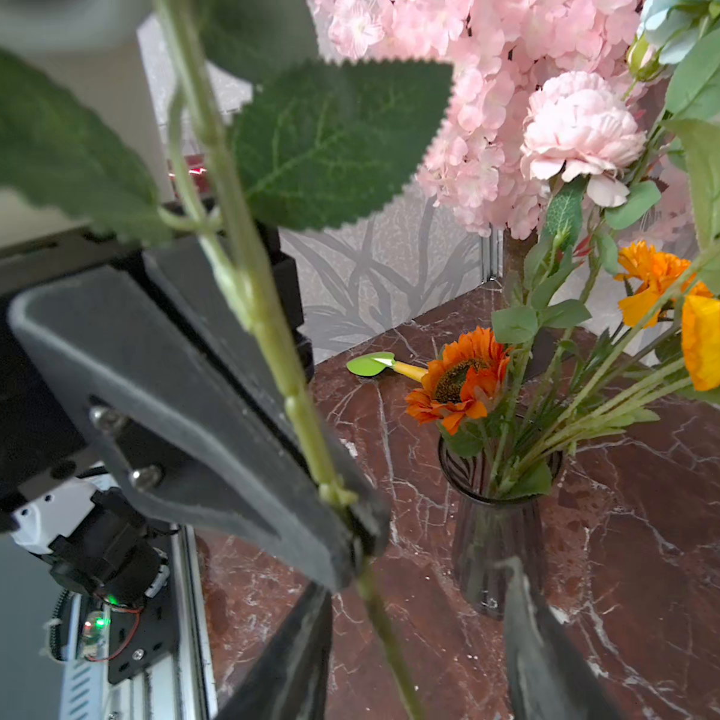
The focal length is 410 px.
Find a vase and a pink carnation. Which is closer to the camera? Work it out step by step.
Vase: pixel (499, 526), depth ~ 33.7 cm
Pink carnation: pixel (583, 136), depth ~ 23.3 cm
Depths: 23.3 < 33.7
Closer: pink carnation
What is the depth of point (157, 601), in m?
0.481
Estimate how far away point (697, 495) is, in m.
0.492
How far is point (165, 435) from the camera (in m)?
0.080
